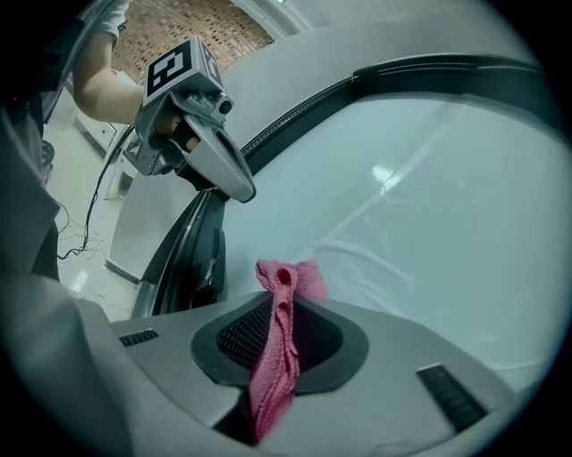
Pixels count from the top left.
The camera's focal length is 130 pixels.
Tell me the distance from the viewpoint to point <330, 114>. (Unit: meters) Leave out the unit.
0.396
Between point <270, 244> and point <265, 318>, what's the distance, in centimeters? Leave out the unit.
11.4
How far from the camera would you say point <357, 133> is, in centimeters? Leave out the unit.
23.3
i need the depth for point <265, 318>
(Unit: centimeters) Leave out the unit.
9.0
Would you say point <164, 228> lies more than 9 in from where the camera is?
Yes.
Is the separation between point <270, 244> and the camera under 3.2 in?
No.
